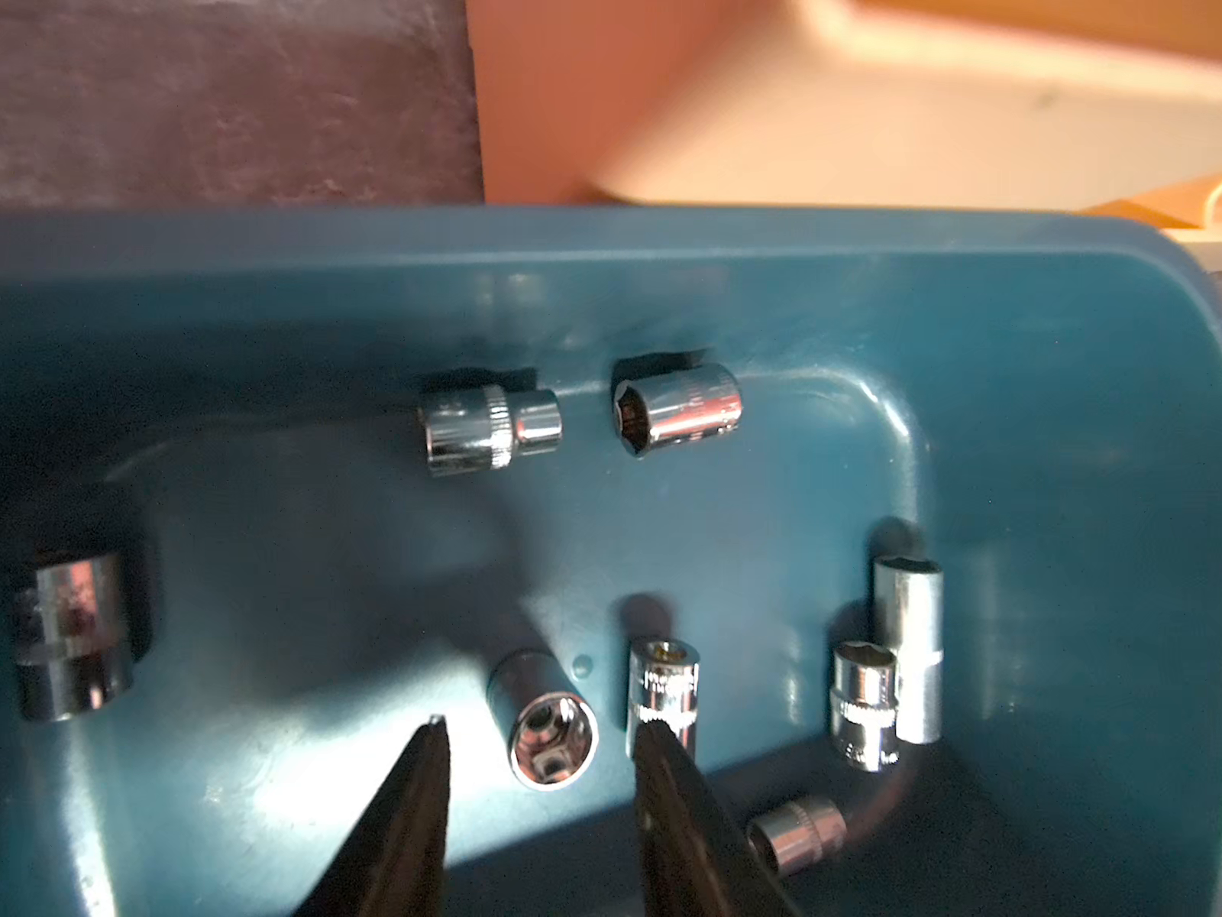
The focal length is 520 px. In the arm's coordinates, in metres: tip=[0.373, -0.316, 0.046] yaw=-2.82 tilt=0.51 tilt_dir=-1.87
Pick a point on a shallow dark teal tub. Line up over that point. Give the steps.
Shallow dark teal tub: at (299, 625)
Where the gripper would land: (518, 701)
Gap right in the picture ≈ -0.045 m
Gap up in the picture ≈ 0.015 m
Picture right, in the arm's axes = (cos(yaw), sin(yaw)) = (cos(-2.82), sin(-2.82)) = (-0.949, -0.316)
Picture up, in the arm's axes = (-sin(yaw), cos(yaw)) = (0.316, -0.949)
Move = gap right × picture right + gap up × picture up = -0.045 × (-0.949, -0.316) + 0.015 × (0.316, -0.949) = (0.047, 0.000) m
Target = tip + move = (0.373, -0.316) + (0.047, 0.000) = (0.420, -0.316) m
Distance to move = √(0.047² + 0.000²) = 0.047 m
Lined up before the move (within 0.02 m)? 0.047 ≥ 0.02, so no
